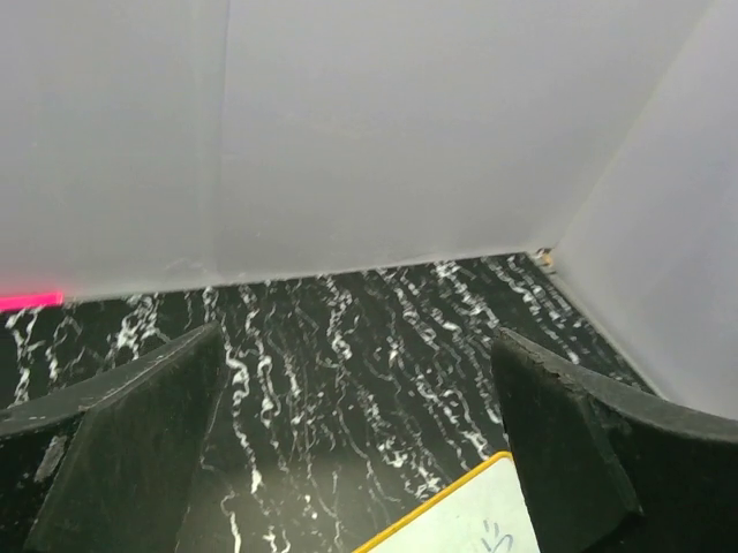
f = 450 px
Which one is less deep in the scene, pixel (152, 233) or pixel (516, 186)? pixel (152, 233)
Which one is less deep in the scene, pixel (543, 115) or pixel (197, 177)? pixel (197, 177)
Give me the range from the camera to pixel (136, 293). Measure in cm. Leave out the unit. 74.3
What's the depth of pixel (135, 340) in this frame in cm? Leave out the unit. 67.6
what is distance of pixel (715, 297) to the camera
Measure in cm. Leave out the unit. 76.4
